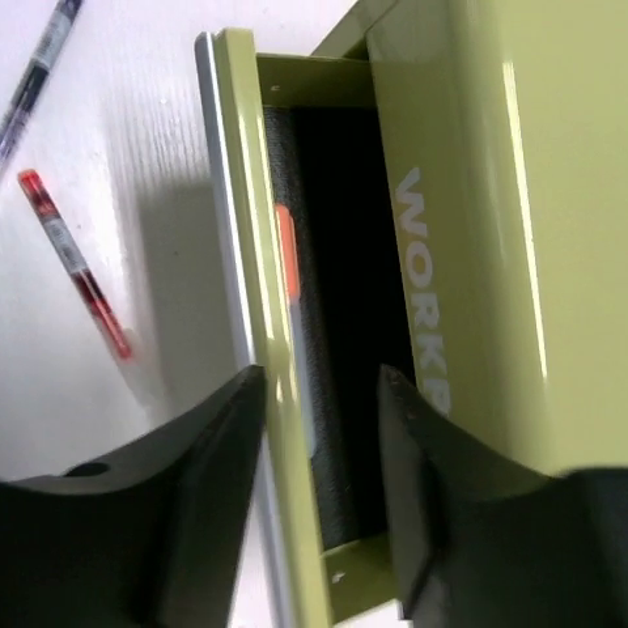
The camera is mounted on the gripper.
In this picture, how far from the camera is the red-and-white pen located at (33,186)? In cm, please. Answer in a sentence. It's roughly 27 centimetres from the lens.
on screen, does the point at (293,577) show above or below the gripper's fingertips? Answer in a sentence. In the image, the point at (293,577) is below the gripper's fingertips.
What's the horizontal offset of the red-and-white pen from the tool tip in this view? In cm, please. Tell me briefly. Should be 16 centimetres to the left.
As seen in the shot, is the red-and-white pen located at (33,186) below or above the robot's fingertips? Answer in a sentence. In the shot, the red-and-white pen located at (33,186) is above the robot's fingertips.
